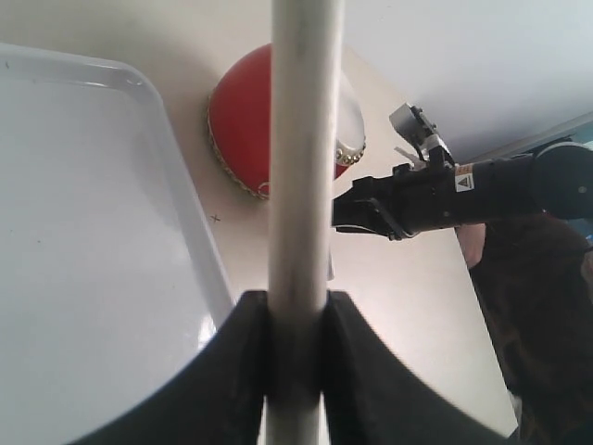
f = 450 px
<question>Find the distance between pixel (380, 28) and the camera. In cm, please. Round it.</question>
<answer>79 centimeters.</answer>
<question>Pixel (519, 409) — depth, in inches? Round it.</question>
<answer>45 inches.</answer>
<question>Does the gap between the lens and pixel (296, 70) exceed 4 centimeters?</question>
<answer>Yes.</answer>
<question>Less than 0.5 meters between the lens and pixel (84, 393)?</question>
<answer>Yes.</answer>
